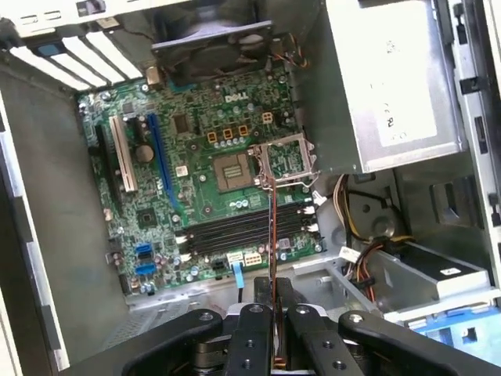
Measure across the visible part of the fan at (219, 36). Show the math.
Actual size ≈ 8.6 cm
Opposite edges: (153, 51), (270, 26)
Size in pixels = √((270 − 153)² + (51 − 26)²) = 120 px
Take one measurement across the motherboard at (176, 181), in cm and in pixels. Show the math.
Actual size ≈ 24.5 cm
Opposite edges: (100, 196), (309, 156)
Size in pixels = √((309 − 100)² + (196 − 156)²) = 213 px
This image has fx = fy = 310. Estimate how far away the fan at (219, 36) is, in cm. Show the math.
Depth = focal length × actual size / size in pixels = 310 × 8.6 / 120 = 22.2 cm
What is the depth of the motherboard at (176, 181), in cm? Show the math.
Depth = focal length × actual size / size in pixels = 310 × 24.5 / 213 = 35.7 cm
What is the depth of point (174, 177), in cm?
36.1
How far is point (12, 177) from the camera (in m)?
0.21
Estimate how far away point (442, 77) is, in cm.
22.4
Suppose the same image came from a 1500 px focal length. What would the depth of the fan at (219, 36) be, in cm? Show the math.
Depth = focal length × actual size / size in pixels = 1500 × 8.6 / 120 = 107.5 cm
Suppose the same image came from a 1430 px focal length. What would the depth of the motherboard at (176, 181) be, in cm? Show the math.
Depth = focal length × actual size / size in pixels = 1430 × 24.5 / 213 = 164.5 cm
